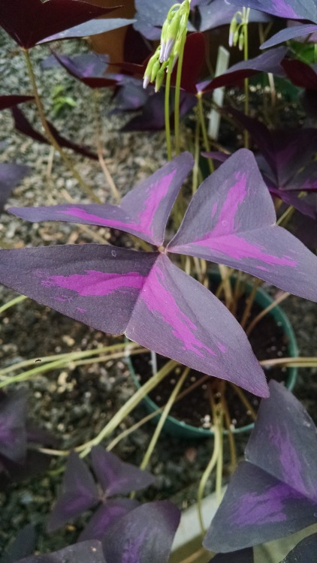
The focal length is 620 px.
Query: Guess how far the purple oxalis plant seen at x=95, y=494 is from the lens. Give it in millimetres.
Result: 471 mm.
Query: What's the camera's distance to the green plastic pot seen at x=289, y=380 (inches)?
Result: 22.8 in.
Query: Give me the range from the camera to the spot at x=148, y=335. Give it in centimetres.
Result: 30.1 cm.
